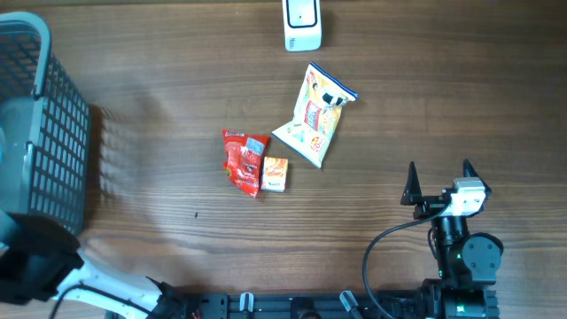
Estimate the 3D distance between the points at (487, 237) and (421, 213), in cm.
12.1
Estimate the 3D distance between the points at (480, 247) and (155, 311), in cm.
52.1
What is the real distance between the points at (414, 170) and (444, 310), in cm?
23.5
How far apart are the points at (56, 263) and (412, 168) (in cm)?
57.1
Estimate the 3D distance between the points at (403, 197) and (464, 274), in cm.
17.7
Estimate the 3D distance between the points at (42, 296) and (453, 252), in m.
0.57
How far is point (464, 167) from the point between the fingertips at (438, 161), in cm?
4.9
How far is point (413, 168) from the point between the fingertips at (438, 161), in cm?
5.5
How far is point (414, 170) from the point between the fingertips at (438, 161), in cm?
5.7
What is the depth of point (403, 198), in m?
0.73
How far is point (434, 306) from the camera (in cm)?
63.8
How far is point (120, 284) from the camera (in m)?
0.60
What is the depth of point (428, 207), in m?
0.68
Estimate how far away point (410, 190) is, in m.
0.69
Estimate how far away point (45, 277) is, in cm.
49.7
